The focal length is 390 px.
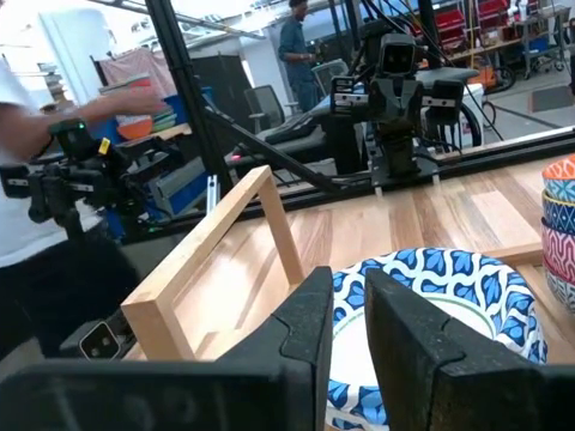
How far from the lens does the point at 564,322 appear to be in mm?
305

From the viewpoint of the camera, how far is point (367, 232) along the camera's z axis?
0.591 meters

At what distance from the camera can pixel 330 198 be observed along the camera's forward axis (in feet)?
2.522

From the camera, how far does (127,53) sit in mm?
3551

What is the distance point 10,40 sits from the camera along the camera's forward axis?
3225 millimetres

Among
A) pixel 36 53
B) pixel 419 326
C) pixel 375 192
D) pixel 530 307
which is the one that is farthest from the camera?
pixel 36 53

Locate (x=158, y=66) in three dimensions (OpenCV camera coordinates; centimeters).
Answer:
(-121.1, -141.3, 374.6)

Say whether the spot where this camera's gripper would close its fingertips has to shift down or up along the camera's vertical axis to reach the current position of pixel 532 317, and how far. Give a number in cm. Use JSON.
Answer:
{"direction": "down", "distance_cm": 4.7}

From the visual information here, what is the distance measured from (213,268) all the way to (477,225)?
0.403m

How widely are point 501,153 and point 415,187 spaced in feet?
0.605

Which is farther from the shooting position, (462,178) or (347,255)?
(462,178)

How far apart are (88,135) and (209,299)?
0.464 m

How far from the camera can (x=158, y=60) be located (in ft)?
12.303

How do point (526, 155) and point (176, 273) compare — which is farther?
point (526, 155)

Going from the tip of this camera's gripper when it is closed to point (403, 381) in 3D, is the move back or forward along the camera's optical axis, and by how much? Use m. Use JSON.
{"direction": "back", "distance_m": 0.036}

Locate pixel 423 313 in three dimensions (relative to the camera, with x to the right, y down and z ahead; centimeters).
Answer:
(2.7, 1.9, 7.4)

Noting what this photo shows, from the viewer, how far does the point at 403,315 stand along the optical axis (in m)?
0.073

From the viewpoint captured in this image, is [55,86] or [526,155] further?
[55,86]

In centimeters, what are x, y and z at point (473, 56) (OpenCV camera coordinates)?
(269.4, -229.4, 540.9)

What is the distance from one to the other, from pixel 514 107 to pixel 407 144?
482.4 centimetres

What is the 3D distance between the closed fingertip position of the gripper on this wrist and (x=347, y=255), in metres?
0.440

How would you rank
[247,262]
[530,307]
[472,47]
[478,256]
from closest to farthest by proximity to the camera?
[530,307]
[478,256]
[247,262]
[472,47]

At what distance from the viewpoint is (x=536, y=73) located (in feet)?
17.303

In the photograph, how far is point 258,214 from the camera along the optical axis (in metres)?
0.819

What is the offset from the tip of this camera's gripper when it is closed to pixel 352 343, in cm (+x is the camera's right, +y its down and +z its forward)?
(3.5, 8.3, 19.8)

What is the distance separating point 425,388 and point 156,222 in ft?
2.962

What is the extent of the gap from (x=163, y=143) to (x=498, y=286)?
3.026ft
